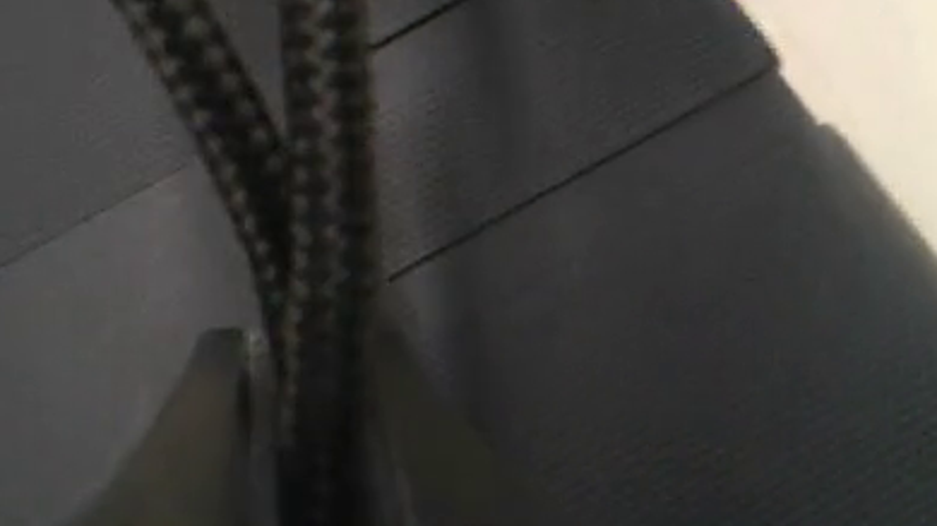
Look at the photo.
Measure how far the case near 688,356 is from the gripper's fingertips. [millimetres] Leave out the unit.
82
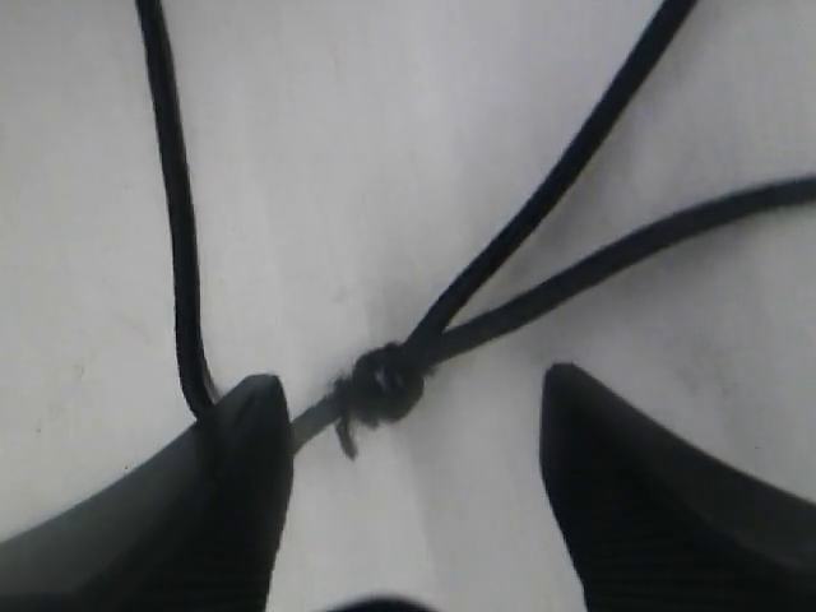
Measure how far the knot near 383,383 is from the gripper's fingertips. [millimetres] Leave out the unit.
74
